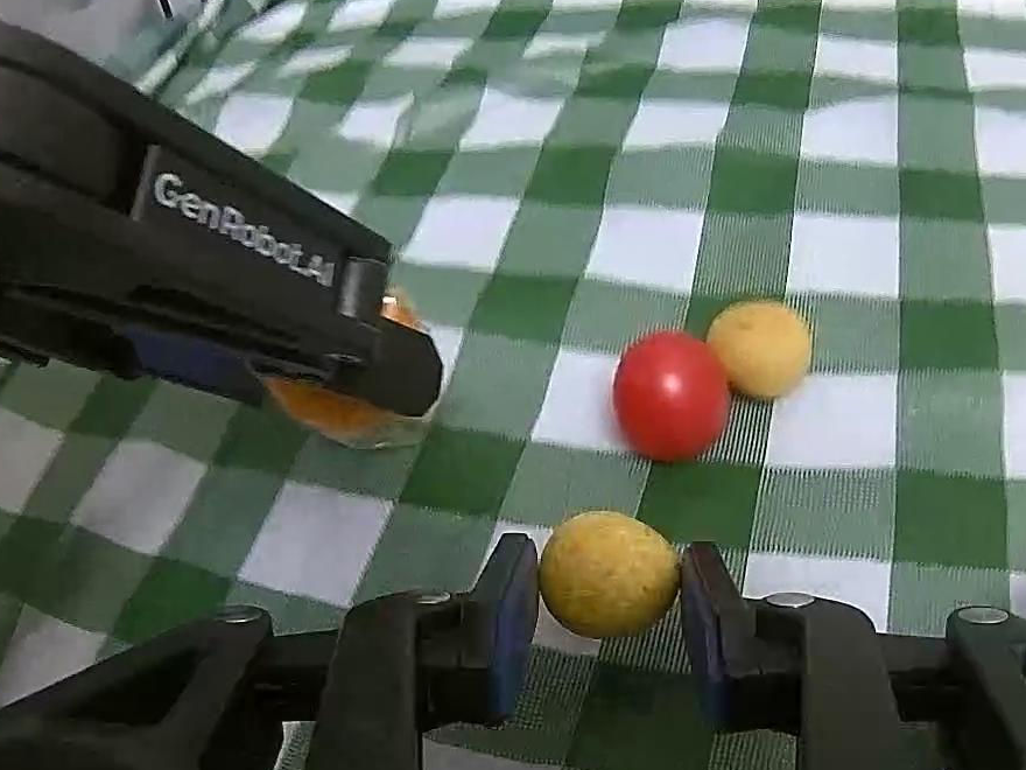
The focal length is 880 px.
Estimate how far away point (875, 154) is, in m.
0.279
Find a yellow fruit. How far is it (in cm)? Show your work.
Position in the image: (608, 571)
Opposite edges: (609, 512), (609, 636)
Apparent span = 636 − 512 = 124 px
Physical span ≈ 2.0 cm
Depth = focal length × physical span ÷ apparent span = 880 × 2.0 ÷ 124 = 14.2 cm
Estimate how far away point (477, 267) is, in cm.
27.1
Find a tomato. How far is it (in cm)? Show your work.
Position in the image: (673, 386)
Opposite edges: (670, 330), (670, 460)
Apparent span = 460 − 330 = 130 px
Physical span ≈ 3.2 cm
Depth = focal length × physical span ÷ apparent span = 880 × 3.2 ÷ 130 = 21.7 cm
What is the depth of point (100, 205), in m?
0.082
